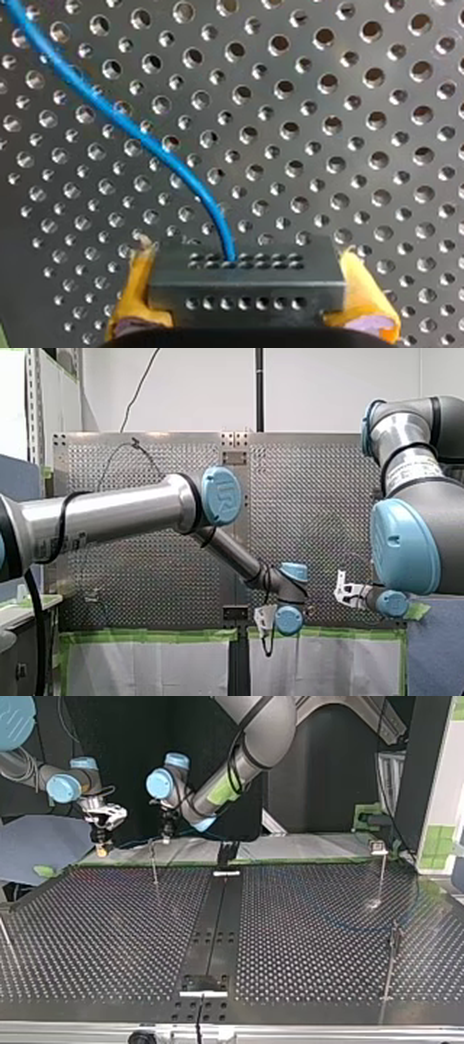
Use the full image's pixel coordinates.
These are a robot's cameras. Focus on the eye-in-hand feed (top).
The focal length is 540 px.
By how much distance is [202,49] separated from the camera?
0.25 m

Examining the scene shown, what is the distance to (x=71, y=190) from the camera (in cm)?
29.6

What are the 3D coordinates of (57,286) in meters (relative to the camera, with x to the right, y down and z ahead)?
(-0.104, 0.066, 0.321)

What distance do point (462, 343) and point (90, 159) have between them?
8.85 inches

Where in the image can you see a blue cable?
[114, 116]

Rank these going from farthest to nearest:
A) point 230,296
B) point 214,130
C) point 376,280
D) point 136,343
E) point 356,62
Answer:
point 376,280 > point 214,130 > point 356,62 > point 230,296 > point 136,343

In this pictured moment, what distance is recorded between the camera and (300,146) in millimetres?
264

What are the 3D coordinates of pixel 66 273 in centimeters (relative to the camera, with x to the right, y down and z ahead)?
(-9.7, 5.8, 31.6)

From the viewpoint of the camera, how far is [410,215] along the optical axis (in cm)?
27.0

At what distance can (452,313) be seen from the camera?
0.29m

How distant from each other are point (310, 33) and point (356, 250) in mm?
114

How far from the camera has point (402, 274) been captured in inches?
11.18

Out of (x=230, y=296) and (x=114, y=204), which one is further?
(x=114, y=204)

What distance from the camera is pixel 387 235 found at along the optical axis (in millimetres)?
278

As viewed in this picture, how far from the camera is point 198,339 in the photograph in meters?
0.08

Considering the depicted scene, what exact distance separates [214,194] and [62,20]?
0.11 metres

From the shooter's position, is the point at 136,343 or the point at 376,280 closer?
the point at 136,343

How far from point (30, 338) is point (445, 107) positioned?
278 mm
